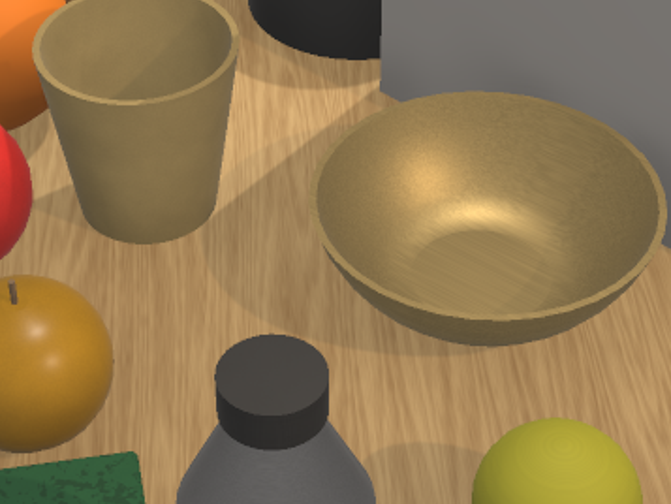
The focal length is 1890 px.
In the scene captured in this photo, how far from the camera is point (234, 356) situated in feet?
1.634

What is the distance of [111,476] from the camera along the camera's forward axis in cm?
64.7

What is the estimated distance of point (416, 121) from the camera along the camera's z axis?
782mm

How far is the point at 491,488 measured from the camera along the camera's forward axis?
62.5cm

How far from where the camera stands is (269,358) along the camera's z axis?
498mm

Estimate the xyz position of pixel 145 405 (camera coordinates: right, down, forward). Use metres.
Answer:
(-0.072, 0.058, 0.713)

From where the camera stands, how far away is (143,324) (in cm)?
74.6

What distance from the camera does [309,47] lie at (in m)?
0.880

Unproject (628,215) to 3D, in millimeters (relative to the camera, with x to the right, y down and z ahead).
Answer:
(115, -14, 753)

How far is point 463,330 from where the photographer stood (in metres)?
0.692

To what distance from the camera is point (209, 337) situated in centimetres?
74.0
